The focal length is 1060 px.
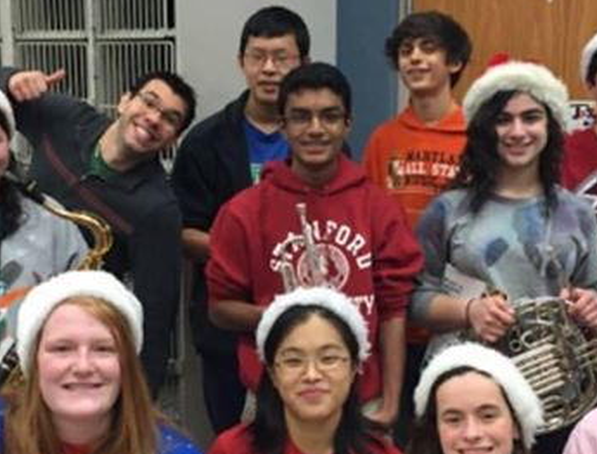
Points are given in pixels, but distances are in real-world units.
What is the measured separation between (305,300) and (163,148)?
0.95 meters

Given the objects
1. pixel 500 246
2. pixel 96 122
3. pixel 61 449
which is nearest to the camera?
pixel 61 449

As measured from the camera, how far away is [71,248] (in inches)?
96.1

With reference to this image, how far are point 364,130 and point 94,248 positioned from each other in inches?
77.5

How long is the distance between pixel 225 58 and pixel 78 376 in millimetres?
1886

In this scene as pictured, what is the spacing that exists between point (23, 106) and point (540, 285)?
1.46 meters

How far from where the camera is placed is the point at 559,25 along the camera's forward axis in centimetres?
398

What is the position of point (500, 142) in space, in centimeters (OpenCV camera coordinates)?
(46, -19, 245)

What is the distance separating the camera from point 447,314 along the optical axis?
7.94 feet

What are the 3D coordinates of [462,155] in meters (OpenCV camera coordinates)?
(0.39, -0.17, 2.55)

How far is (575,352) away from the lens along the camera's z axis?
7.68 ft

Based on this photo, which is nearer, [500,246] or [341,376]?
[341,376]

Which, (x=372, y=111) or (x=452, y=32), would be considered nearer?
(x=452, y=32)

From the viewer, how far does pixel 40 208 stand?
2.41m

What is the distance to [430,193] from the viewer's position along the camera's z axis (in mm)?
2790

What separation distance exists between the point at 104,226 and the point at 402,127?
33.3 inches

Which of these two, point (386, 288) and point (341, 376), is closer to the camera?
point (341, 376)

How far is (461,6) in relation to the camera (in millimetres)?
4160

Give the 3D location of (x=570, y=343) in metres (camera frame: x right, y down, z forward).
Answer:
(0.60, 0.26, 2.34)

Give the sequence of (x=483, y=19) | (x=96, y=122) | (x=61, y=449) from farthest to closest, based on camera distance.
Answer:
(x=483, y=19)
(x=96, y=122)
(x=61, y=449)

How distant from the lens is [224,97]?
351cm

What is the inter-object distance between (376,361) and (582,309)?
0.52 m

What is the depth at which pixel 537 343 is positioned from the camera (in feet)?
7.60
